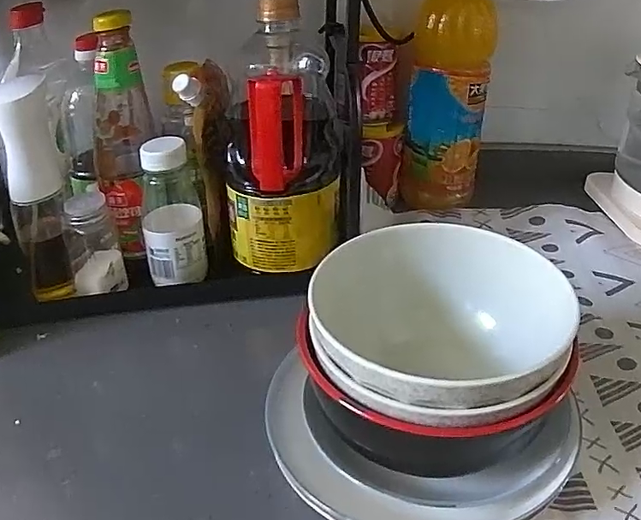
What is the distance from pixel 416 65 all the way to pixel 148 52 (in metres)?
0.27

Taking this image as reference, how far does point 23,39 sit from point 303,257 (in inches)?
13.72

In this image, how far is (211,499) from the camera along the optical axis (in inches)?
15.46

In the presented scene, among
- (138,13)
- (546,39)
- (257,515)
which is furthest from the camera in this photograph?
(546,39)

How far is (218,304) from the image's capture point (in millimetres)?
564

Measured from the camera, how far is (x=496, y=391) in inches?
11.52

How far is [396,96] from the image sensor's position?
647mm

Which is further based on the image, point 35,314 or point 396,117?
point 396,117

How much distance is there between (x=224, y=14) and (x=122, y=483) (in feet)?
1.48

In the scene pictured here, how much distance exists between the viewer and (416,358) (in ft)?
1.31

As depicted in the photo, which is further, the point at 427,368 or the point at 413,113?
the point at 413,113

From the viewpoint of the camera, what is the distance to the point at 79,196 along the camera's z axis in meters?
0.53

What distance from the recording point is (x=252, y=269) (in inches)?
22.09

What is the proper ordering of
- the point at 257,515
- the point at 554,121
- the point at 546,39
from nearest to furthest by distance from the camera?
the point at 257,515 < the point at 546,39 < the point at 554,121

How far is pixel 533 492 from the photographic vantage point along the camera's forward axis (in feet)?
1.09

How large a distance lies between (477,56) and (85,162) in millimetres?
379

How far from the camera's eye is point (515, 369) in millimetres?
372

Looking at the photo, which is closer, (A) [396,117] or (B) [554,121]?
(A) [396,117]

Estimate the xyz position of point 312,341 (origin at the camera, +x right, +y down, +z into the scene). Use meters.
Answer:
(-0.004, 0.044, 0.346)

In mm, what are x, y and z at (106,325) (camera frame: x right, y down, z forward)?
(-191, 51, 546)

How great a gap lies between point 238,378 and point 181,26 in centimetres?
36.5

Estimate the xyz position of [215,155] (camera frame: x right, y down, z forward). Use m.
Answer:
(-0.093, -0.093, 0.553)

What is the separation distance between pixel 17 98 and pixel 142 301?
21.0cm
